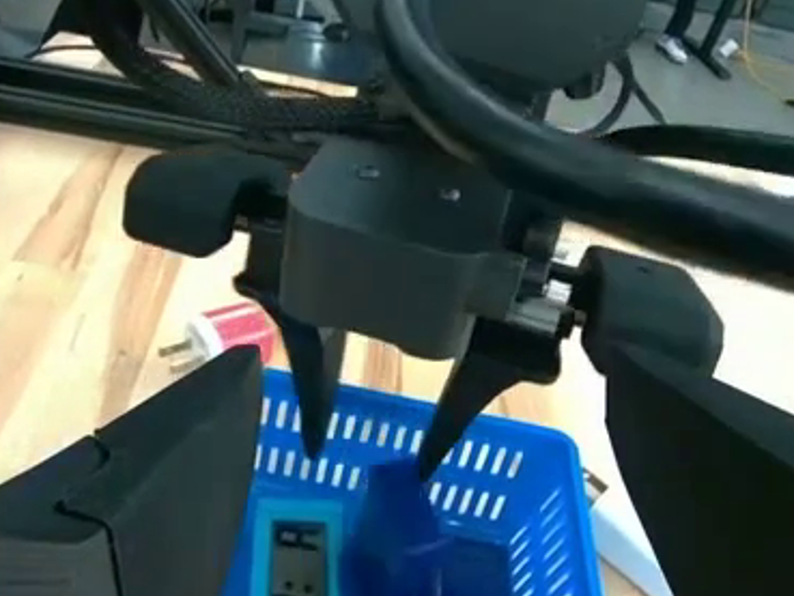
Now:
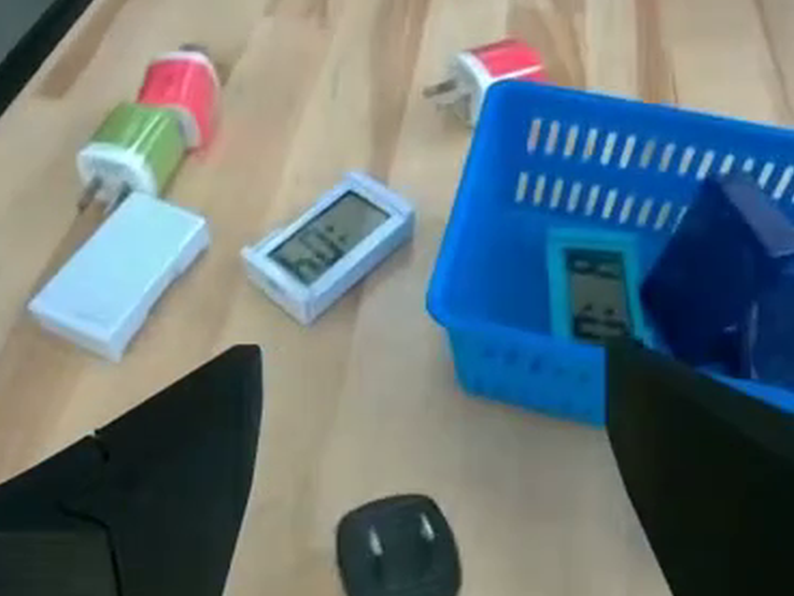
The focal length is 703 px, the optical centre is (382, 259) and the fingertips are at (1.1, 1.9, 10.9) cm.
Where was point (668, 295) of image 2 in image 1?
[361, 567]
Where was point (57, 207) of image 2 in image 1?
out of view
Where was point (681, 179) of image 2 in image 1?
[381, 449]
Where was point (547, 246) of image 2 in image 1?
[256, 518]
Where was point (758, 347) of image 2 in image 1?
out of view
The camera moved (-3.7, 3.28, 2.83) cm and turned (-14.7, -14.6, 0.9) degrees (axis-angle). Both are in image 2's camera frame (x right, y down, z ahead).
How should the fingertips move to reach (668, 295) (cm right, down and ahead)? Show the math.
In image 1: (361, 567)
Lens distortion: small
Without the rotation = (361, 567) rotated by (14.7, 14.6, -0.9) degrees = (542, 373)
Parallax in x = 542 - 668 = -126 px
Pixels from centre = 542 - 382 = 160 px
Depth = (focal length * move right - pixels from centre * move ahead) / parallax = (703 * (-3.7) - 160 * 2.83) / (-126) = (-2601.1 - 452.8) / (-126) = -3053.9 / (-126) = 24.2 cm
Right of the camera = (x - centre x) * depth / focal length = (668 - 382) * 24.2 / 703 = 9.8 cm
Down from the camera = (y - centre y) * depth / focal length = (295 - 259) * 24.2 / 703 = 1.2 cm
From the fingertips = (right, down, depth) - fingertips = (9.8, 1.2, 24.2) - (1.1, 1.9, 10.9) = (8.7, -0.7, 13.3) cm
Between the fingers? no
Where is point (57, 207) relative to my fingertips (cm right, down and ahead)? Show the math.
In image 1: out of view, so can't triangulate
Depth by eye ≈ 29.1 cm
Right of the camera ≈ -13.6 cm
Down from the camera ≈ -2.2 cm
From the fingertips = (right, down, depth) - fingertips = (-13.6, -2.2, 29.1) - (1.1, 1.9, 10.9) = (-14.7, -4.1, 18.2) cm
Between the fingers? no
